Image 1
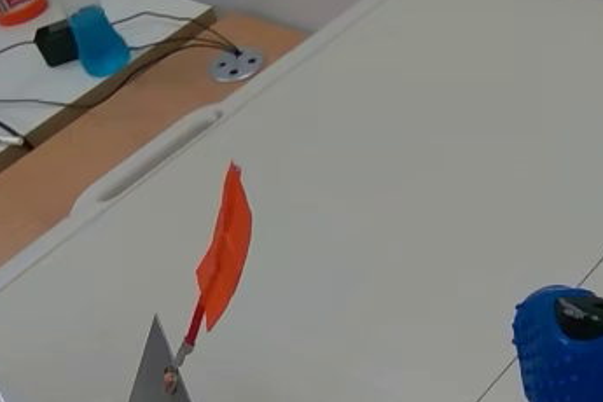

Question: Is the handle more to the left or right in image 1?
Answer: left

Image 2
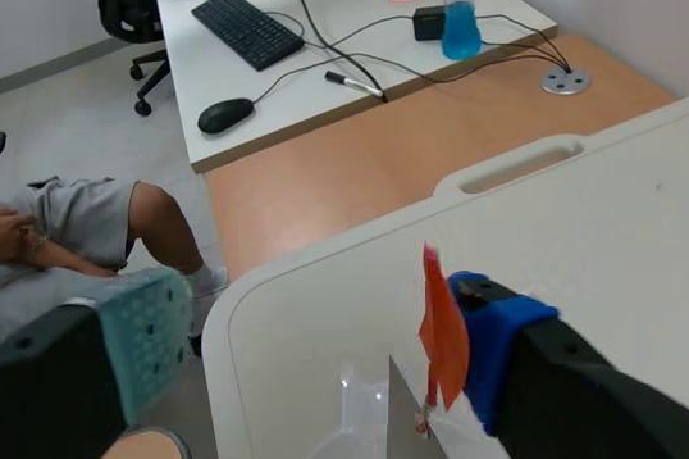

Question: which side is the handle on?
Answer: right

